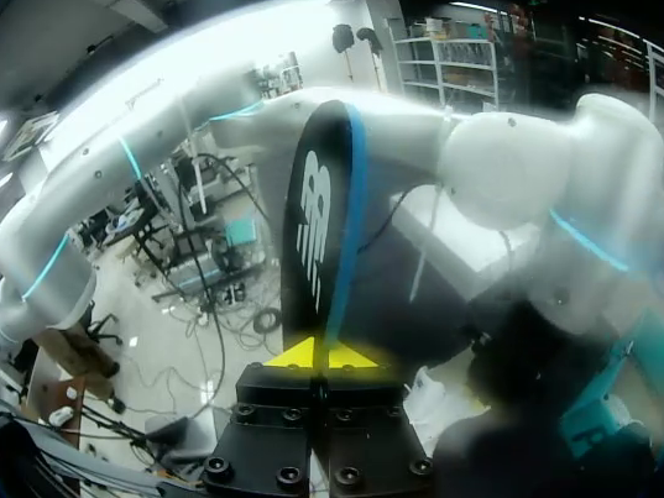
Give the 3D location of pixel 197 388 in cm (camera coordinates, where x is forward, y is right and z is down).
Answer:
(127.6, -81.3, 85.9)

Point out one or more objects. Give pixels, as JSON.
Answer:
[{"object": "insole", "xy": [318, 223]}]

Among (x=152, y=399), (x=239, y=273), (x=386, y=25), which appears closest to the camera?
(x=152, y=399)

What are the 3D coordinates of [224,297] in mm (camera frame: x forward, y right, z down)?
(1813, -798, 362)

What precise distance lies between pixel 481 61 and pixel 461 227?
3.268 metres

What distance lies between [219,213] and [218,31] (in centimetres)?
313.8

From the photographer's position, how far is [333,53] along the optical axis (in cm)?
359.9

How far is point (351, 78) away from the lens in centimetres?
397.3

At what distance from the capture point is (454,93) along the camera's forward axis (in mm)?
3311

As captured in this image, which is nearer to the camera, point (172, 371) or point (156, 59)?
point (172, 371)

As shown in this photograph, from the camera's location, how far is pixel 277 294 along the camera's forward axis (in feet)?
5.761

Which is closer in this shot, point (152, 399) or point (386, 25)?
point (152, 399)

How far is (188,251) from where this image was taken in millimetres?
1769

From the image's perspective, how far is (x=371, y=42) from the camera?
3.553 metres

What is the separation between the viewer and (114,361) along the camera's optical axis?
1470 mm

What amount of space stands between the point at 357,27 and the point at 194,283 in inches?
188.73

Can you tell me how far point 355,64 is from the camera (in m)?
3.830

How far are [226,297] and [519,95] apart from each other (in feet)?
13.249
